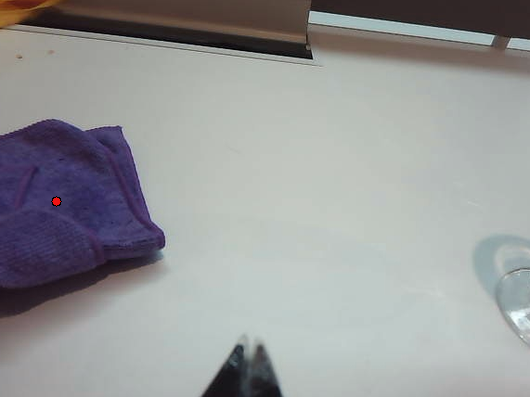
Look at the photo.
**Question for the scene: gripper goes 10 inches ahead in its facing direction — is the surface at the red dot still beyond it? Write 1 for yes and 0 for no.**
0

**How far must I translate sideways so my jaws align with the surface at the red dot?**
Left by 5.6 inches

